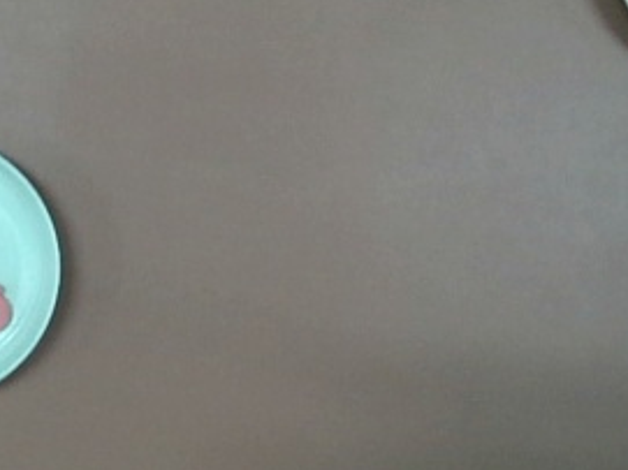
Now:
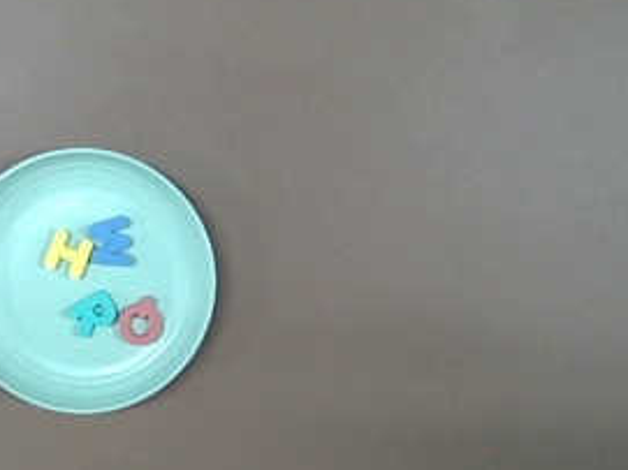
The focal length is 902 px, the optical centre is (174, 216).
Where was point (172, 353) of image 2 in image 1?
[18, 341]
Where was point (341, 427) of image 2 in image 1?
[193, 417]
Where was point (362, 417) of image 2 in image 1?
[214, 408]
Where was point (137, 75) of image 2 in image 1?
out of view
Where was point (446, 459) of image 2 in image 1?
[299, 450]
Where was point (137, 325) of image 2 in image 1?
out of view
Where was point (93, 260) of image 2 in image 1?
out of view
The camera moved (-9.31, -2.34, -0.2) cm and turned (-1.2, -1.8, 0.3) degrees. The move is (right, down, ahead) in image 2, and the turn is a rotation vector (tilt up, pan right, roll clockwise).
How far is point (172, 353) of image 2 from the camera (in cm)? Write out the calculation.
Same point in image 1: (18, 341)
Lens distortion: small
With the camera's turn undone = (18, 341) rotated by (1.2, 1.8, -0.3) degrees = (48, 322)
Shift in x = 48 − 172 = -124 px
Pixels from centre = 48 − 174 = -126 px
Depth = (focal length × move right − pixels from centre × move ahead) / shift = (902 × (-9.31) − (-126) × (-0.2)) / (-124) = (-8397.62 − 25.2) / (-124) = -8422.82 / (-124) = 67.9 cm
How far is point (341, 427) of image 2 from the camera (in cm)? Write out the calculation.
Same point in image 1: (193, 417)
Lens distortion: small
With the camera's turn undone = (193, 417) rotated by (1.2, 1.8, -0.3) degrees = (222, 397)
Shift in x = 222 − 341 = -119 px
Pixels from centre = 222 − 174 = 48 px
Depth = (focal length × move right − pixels from centre × move ahead) / shift = (902 × (-9.31) − 48 × (-0.2)) / (-119) = (-8397.62 − (-9.6)) / (-119) = -8388.02 / (-119) = 70.5 cm
